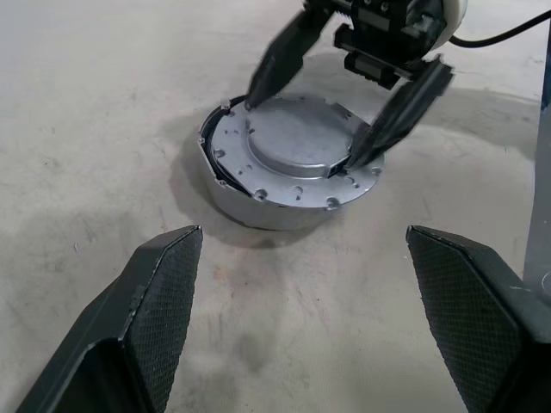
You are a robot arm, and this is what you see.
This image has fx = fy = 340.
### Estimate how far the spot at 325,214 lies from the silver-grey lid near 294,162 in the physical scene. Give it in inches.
From the silver-grey lid near 294,162 to the spot at 325,214 it is 1.2 inches.

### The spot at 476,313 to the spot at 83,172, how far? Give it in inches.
Measured point to point, the spot at 476,313 and the spot at 83,172 are 7.9 inches apart.

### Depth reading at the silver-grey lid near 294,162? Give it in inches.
The camera sees the silver-grey lid near 294,162 at a depth of 6.7 inches.

